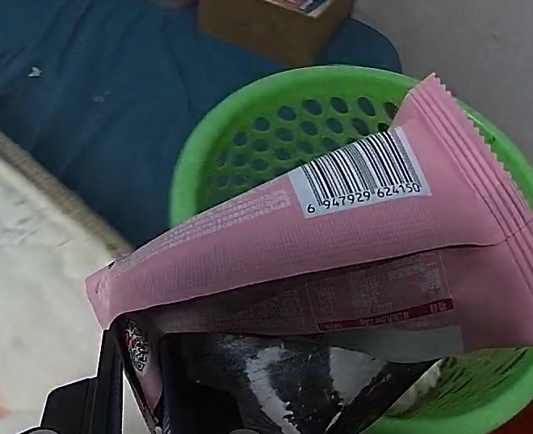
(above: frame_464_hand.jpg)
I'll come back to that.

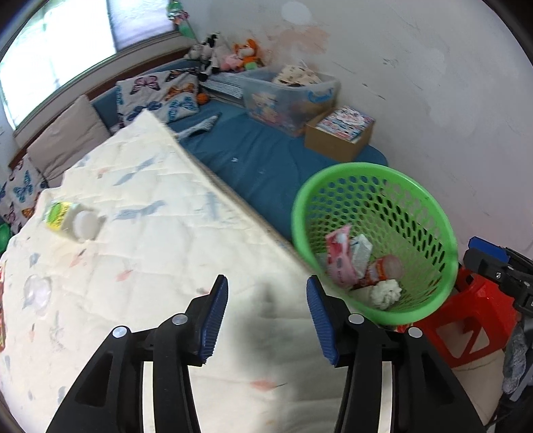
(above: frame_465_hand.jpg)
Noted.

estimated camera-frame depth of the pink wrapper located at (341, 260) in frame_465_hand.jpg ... 14 inches.
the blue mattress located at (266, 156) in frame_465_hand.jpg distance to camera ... 31 inches.
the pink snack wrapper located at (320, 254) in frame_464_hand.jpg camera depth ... 4 inches.
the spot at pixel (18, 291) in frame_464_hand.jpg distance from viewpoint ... 7 inches.
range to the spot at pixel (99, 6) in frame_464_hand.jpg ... 33 inches.
